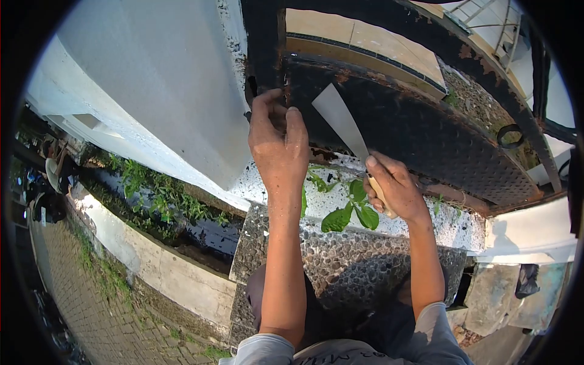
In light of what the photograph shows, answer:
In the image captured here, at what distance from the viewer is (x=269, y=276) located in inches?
9.28

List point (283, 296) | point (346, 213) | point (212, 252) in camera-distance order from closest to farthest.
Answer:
point (283, 296), point (346, 213), point (212, 252)

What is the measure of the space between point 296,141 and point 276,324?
0.843ft

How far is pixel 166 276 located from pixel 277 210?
1419mm

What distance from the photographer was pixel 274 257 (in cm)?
22.5

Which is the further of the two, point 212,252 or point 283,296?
point 212,252

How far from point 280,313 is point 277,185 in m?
0.19

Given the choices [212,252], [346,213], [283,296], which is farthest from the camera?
[212,252]

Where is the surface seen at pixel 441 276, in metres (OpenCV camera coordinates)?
(0.259, 0.155, 0.235)

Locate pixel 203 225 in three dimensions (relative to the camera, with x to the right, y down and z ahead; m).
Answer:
(-0.898, 0.335, 1.616)

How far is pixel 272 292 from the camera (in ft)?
0.76

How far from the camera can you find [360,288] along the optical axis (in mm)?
518

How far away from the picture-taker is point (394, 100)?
0.20 meters

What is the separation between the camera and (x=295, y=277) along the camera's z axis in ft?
0.76

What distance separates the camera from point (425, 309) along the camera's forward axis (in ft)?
0.76

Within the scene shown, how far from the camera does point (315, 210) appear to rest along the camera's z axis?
467 millimetres

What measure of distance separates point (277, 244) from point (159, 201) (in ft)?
5.16

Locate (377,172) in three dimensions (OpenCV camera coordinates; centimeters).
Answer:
(9.8, -2.3, 21.5)

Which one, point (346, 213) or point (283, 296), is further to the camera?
point (346, 213)

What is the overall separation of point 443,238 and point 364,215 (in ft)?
1.22

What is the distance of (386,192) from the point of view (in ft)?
0.70

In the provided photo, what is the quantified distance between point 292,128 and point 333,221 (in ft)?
0.77
